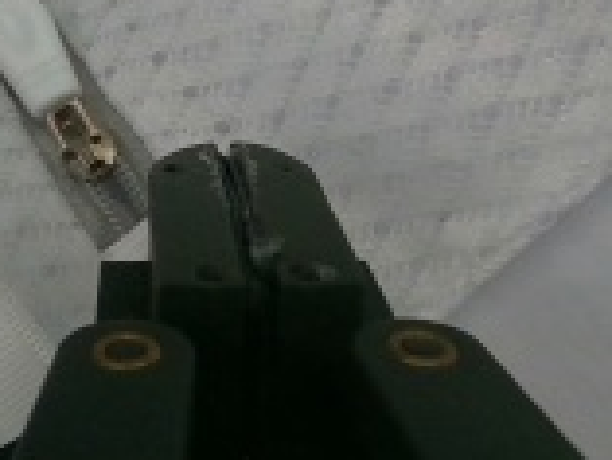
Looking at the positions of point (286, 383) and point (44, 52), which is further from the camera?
point (44, 52)

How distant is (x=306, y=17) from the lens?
127 mm

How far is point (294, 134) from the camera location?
0.379 feet

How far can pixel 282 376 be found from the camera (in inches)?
2.96

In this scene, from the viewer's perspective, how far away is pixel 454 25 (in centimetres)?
12.4

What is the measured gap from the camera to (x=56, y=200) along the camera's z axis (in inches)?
4.25

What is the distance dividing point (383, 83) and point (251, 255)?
0.050 m

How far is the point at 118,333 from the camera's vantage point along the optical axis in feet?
0.229

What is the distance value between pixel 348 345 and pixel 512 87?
6.0 centimetres

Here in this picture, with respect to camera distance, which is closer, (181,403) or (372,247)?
(181,403)

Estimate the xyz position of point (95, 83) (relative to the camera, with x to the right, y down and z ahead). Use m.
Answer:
(-0.032, -0.022, 0.126)

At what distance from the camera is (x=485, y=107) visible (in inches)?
4.71

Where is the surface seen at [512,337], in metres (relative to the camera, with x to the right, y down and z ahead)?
(0.025, 0.013, 0.111)

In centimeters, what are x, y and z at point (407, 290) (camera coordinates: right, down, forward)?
(1.2, 0.7, 10.8)

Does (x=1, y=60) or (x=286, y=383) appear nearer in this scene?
(x=286, y=383)

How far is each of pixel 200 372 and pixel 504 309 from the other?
0.164ft

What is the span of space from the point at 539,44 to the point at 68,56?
6.9 centimetres

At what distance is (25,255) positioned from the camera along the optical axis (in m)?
0.106

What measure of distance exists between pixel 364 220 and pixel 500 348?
2.4 cm

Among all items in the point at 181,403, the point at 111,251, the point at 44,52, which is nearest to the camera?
the point at 181,403

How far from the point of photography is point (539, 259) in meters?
0.114

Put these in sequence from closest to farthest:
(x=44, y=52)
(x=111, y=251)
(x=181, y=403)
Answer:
(x=181, y=403) < (x=111, y=251) < (x=44, y=52)
